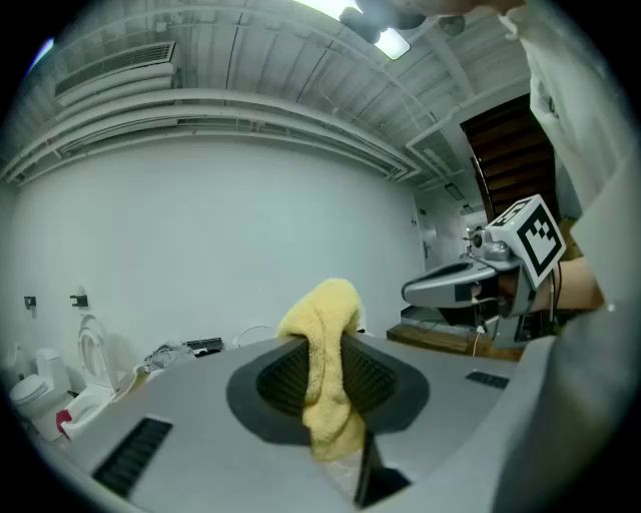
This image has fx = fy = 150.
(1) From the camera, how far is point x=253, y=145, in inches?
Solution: around 47.8 in
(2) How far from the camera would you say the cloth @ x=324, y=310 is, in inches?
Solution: around 4.1 in
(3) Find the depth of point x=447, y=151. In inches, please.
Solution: around 68.1 in
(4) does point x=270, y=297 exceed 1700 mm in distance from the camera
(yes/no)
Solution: no
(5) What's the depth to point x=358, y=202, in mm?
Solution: around 1795 mm
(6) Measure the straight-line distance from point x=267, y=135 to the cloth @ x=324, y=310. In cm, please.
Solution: around 166.4 cm
